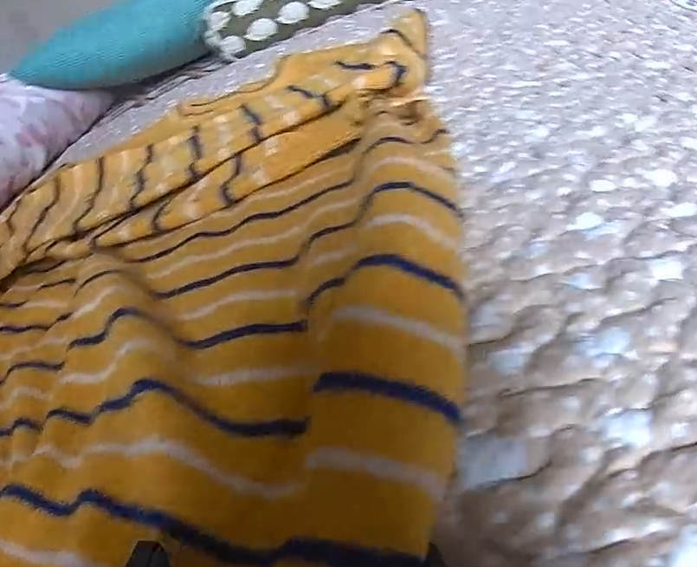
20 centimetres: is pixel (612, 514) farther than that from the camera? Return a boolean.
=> false
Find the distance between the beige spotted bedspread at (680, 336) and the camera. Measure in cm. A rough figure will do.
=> 13 centimetres
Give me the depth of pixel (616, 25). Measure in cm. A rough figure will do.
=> 37 centimetres
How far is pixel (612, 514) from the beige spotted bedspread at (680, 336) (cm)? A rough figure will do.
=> 6 centimetres
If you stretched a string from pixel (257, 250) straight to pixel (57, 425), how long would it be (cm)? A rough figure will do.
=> 11 centimetres
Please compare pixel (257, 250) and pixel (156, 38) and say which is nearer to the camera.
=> pixel (257, 250)
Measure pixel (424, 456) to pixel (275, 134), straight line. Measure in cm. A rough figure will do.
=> 23 centimetres
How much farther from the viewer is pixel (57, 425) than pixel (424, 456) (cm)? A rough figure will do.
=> 6 centimetres
